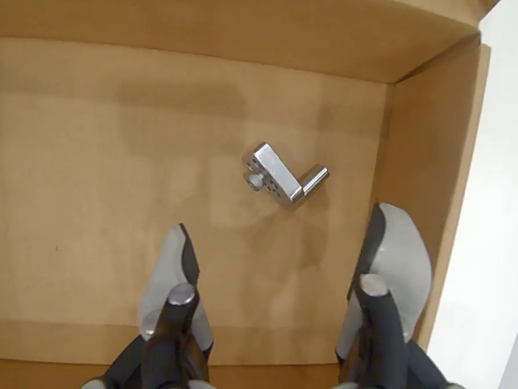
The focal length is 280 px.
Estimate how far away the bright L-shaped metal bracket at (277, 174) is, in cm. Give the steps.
Physical span ≈ 4.5 cm
Edges: (244, 161), (315, 190)
Span in pixels = √((315 - 244)² + (190 - 161)²) = 77 px
Distance from the camera = focal length · physical span / span in pixels = 280 · 4.5 / 77 = 16.4 cm
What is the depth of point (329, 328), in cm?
20.4
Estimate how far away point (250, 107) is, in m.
0.164
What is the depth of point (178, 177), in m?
0.166
